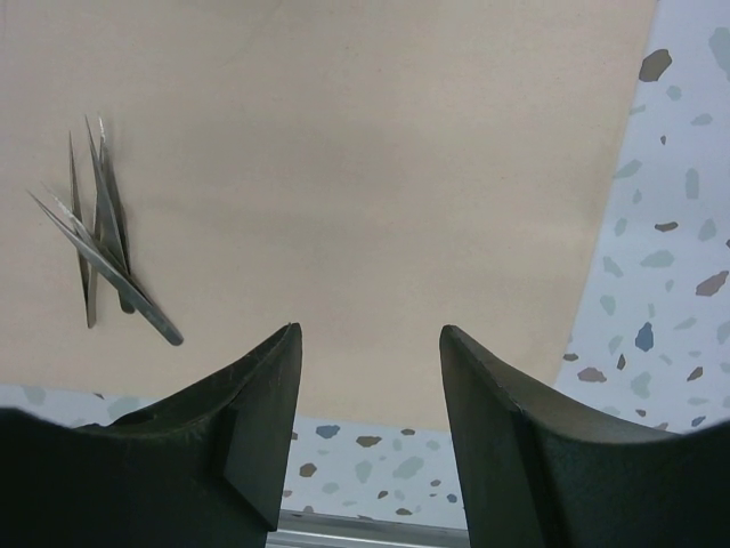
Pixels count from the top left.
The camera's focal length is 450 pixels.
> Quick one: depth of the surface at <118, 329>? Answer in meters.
0.317
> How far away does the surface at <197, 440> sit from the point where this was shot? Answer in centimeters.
6.3
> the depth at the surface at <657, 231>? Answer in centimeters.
28.2
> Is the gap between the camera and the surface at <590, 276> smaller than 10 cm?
no
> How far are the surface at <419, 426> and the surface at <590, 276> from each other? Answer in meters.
0.161
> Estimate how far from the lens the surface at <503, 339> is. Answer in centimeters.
30.9
